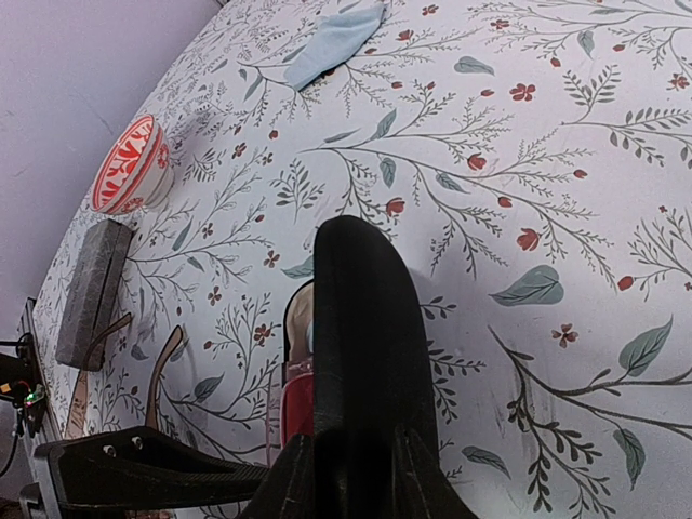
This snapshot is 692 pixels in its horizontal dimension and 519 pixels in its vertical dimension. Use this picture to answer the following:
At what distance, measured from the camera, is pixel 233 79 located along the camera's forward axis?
1.267 ft

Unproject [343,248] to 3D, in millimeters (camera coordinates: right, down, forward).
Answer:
(-1, -3, 118)

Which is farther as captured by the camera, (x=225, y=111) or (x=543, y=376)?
(x=225, y=111)

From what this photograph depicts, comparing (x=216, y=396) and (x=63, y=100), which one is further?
(x=63, y=100)

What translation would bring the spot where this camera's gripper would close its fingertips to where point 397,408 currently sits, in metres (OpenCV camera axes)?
(0.012, -0.011, 0.002)

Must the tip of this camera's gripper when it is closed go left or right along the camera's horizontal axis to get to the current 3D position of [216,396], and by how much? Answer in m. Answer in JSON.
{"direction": "left", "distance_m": 0.086}

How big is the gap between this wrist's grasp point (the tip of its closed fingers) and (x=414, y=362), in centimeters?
3.2

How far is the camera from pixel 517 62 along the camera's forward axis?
20.5 cm

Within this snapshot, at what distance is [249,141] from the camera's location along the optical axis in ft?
1.013

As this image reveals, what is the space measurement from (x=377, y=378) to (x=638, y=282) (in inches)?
5.02

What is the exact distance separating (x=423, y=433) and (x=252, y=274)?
17.2 cm

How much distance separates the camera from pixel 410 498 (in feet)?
0.201

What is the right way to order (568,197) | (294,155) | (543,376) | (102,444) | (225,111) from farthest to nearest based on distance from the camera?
(225,111) → (294,155) → (568,197) → (543,376) → (102,444)

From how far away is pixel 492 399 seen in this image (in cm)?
14.5

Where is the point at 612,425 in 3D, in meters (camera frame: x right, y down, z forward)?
(0.109, 0.069, 0.114)

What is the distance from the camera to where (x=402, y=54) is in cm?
25.9

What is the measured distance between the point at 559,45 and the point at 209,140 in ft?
1.070

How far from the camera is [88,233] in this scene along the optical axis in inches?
13.98

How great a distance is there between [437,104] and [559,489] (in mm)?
226

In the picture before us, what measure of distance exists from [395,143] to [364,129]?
0.030m

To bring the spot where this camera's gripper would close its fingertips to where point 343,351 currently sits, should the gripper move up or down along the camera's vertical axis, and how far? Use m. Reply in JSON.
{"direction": "up", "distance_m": 0.026}

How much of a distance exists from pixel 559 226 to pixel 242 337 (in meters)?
0.193

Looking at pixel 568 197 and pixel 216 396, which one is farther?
pixel 216 396

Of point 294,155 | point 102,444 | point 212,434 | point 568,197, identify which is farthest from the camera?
point 294,155

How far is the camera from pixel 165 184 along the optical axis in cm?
33.8

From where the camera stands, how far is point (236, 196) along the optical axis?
28.4 cm

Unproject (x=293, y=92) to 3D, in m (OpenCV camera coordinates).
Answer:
(-0.049, -0.148, 0.307)
